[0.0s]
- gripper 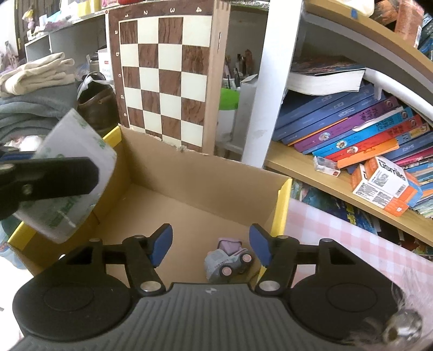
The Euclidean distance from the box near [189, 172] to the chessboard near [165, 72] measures 132 millimeters.
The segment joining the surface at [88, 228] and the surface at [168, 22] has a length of 283 millimeters.
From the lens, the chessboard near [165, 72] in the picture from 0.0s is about 200 millimeters away.
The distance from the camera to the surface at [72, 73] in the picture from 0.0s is 294 millimeters.
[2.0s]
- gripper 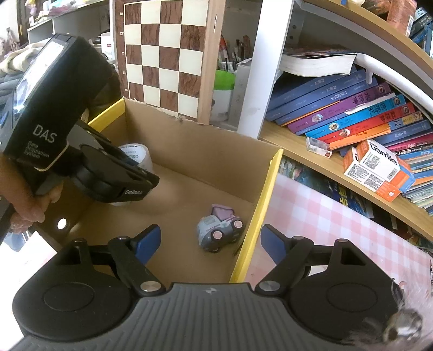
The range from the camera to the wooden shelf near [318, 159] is 350 millimeters.
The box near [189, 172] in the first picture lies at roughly 267 millimeters from the camera.
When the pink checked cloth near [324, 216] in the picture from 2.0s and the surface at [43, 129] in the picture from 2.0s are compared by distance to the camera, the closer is the surface at [43, 129] in the picture from 2.0s.
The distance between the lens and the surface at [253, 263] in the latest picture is 252 millimeters.
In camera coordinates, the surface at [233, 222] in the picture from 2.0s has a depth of 240 millimeters.
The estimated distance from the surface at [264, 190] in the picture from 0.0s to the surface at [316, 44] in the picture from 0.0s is 426 millimeters.
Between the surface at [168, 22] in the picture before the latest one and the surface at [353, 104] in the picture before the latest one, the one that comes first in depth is the surface at [168, 22] in the picture before the latest one.
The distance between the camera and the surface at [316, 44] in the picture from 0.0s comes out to 366 millimeters.
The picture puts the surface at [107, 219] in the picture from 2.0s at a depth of 266 millimeters.
